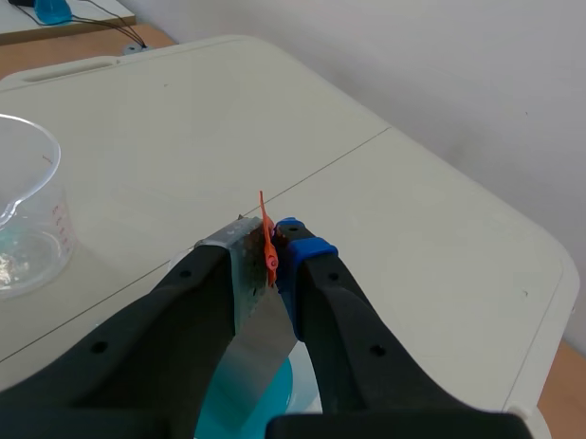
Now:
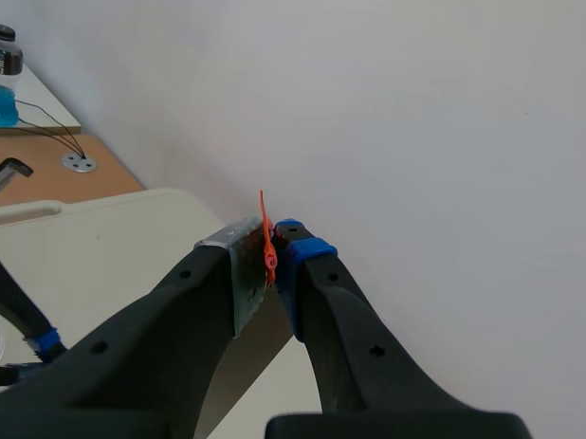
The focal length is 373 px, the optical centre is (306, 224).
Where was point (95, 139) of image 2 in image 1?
[153, 28]
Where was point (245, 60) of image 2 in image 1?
out of view
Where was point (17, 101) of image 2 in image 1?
out of view
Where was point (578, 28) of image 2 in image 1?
out of view
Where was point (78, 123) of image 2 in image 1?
[131, 13]
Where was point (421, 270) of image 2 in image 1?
[581, 79]
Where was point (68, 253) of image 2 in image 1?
[135, 103]
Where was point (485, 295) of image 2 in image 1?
out of view
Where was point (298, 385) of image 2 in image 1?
[429, 229]
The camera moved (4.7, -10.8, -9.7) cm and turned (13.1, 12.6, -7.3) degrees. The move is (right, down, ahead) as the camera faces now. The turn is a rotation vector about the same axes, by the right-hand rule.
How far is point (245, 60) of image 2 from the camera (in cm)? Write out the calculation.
Same point in image 1: out of view, so can't triangulate
Depth ≈ 71.2 cm
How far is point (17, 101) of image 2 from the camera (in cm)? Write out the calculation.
Same point in image 1: out of view, so can't triangulate
Depth ≈ 95.2 cm
